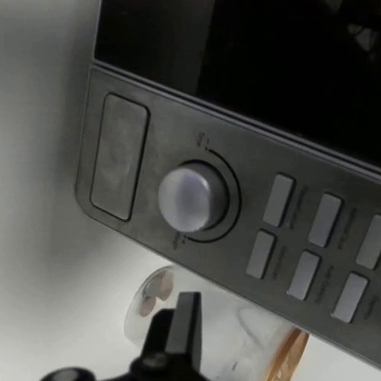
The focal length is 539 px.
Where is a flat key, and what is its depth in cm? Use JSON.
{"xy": [120, 156], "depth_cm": 26.2}
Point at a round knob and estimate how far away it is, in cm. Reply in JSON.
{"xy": [189, 199], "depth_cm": 23.7}
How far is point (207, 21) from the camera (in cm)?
22.1
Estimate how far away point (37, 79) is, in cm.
24.8
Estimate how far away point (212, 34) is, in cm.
22.2
